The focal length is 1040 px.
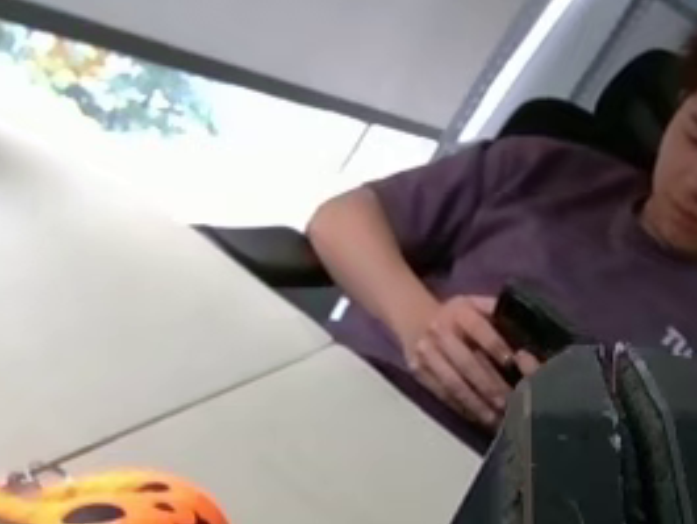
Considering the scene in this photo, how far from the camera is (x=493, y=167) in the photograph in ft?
4.018

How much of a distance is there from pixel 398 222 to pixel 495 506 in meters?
1.148

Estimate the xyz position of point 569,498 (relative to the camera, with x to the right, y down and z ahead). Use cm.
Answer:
(1.5, 1.6, 6.7)

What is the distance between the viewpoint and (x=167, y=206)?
0.750m

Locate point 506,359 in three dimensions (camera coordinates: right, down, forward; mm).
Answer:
(139, 85, 893)

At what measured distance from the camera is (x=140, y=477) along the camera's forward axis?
1.270 ft

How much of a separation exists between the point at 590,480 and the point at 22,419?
0.408 meters

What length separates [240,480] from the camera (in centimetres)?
50.3

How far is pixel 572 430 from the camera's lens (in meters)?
0.073

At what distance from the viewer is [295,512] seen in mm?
503

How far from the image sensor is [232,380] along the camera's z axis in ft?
1.918

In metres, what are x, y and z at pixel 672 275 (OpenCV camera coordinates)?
(0.359, 0.013, 1.114)

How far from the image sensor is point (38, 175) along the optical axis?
0.673 meters

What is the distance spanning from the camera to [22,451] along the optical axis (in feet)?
1.401
